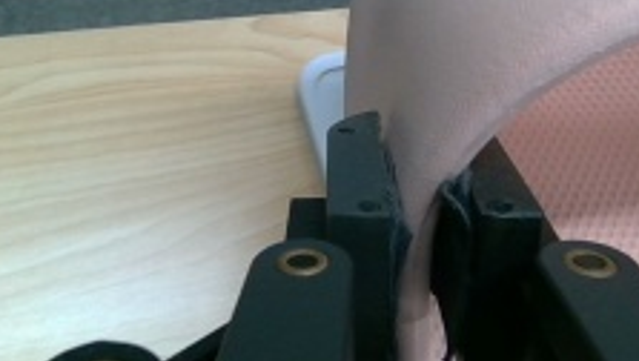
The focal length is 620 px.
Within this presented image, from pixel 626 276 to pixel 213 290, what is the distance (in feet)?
0.857

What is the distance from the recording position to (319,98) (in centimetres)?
34.3

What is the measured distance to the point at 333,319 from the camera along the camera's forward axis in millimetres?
66

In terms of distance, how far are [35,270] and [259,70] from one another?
15.5cm

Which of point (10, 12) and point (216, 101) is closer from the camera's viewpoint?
point (216, 101)

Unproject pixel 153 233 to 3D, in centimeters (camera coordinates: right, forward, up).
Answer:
(-8.3, 31.6, -2.6)

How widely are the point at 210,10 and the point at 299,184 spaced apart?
84.1 centimetres

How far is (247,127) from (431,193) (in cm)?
26.0

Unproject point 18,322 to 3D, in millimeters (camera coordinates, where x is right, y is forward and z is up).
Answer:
(-138, 293, -65)

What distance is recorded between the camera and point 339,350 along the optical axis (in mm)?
61

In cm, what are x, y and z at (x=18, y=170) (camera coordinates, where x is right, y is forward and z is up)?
(-14.9, 31.4, 0.5)

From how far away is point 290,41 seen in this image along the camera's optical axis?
1.189 ft

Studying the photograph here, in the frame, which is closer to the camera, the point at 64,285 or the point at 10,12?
the point at 64,285

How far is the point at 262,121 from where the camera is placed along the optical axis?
1.128 ft

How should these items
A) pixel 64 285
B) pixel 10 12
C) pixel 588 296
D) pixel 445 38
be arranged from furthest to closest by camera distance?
pixel 10 12
pixel 64 285
pixel 445 38
pixel 588 296

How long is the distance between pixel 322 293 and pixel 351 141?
36 millimetres

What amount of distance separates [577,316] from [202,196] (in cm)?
27.6

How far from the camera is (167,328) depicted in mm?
303

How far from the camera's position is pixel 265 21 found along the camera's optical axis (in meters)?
0.364

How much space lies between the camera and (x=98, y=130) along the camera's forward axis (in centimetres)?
32.7

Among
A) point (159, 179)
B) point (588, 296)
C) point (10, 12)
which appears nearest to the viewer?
point (588, 296)

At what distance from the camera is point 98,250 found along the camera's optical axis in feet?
1.014

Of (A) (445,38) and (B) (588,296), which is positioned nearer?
(B) (588,296)
